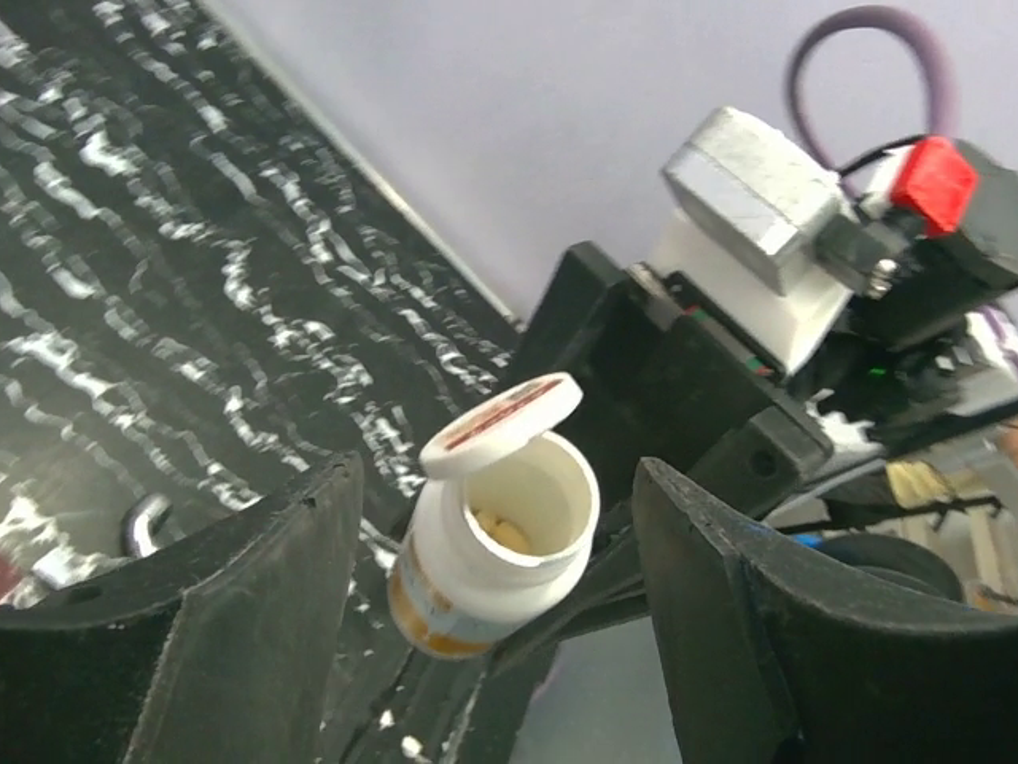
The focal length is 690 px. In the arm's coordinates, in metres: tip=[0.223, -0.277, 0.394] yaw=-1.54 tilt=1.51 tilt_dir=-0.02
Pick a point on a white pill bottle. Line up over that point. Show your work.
White pill bottle: at (495, 549)
Spot straight below the gripper: (461, 488)
Error right in the image: about 0.015 m
Error up in the image: about -0.009 m
Image right, in the arm's axes = (cos(yaw), sin(yaw)) = (cos(-1.54), sin(-1.54)) = (0.031, -1.000)
Image up, in the arm's axes = (-sin(yaw), cos(yaw)) = (1.000, 0.031)
Move = error right * image right + error up * image up = 0.015 * (0.031, -1.000) + (-0.009) * (1.000, 0.031) = (-0.009, -0.015) m
Goal = tip + move = (0.223, -0.277) + (-0.009, -0.015) = (0.214, -0.292) m
Length of the move = sqrt((-0.009)^2 + (-0.015)^2) = 0.017 m
Lined up already (within 0.02 m)? 0.017 < 0.02, so yes
